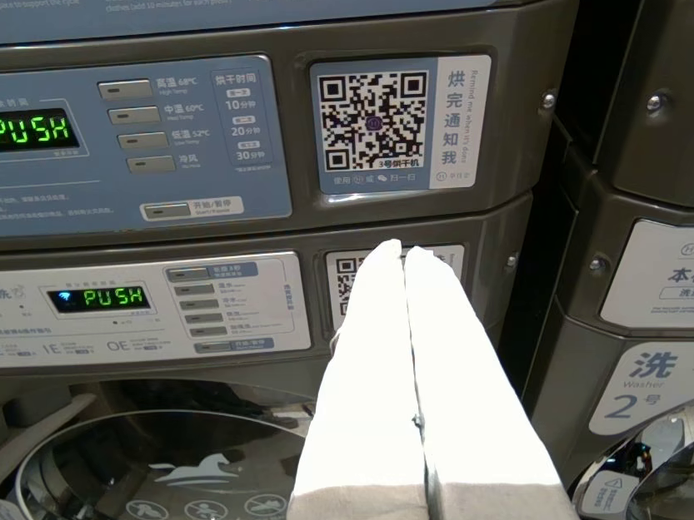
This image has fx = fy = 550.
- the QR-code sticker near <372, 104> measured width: 0.062 m.
